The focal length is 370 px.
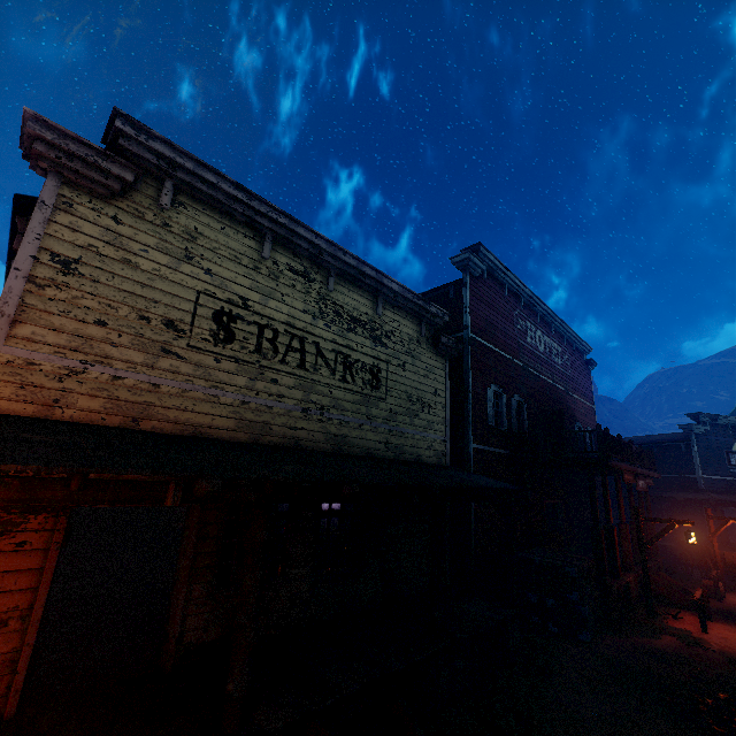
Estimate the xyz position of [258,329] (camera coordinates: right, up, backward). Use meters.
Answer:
(-2.13, 0.75, -7.13)

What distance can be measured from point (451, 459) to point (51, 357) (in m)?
10.9

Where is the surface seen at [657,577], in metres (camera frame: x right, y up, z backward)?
(10.74, -7.79, -13.66)

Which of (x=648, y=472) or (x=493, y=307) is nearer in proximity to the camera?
(x=493, y=307)

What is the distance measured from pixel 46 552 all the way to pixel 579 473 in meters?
20.7

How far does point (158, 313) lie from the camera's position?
588cm

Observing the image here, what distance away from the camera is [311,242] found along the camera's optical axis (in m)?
8.11

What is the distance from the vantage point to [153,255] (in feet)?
19.6

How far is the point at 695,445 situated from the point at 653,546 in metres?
8.95

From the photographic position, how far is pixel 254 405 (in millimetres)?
6816

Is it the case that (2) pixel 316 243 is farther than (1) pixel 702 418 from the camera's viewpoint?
No

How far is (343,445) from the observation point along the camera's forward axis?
322 inches

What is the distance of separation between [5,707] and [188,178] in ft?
24.5

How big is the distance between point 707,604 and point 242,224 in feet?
58.3

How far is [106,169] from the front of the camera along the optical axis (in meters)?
5.41

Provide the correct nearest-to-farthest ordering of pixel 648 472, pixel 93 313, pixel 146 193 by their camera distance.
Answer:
1. pixel 93 313
2. pixel 146 193
3. pixel 648 472

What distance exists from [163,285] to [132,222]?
1051 millimetres

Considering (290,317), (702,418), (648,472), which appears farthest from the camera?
(702,418)

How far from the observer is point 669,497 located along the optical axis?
21562 mm

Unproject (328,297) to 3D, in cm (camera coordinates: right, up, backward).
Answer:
(-93, 165, -859)

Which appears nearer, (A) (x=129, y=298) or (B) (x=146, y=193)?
(A) (x=129, y=298)

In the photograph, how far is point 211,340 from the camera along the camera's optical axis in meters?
6.42

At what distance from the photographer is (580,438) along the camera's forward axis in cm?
2097
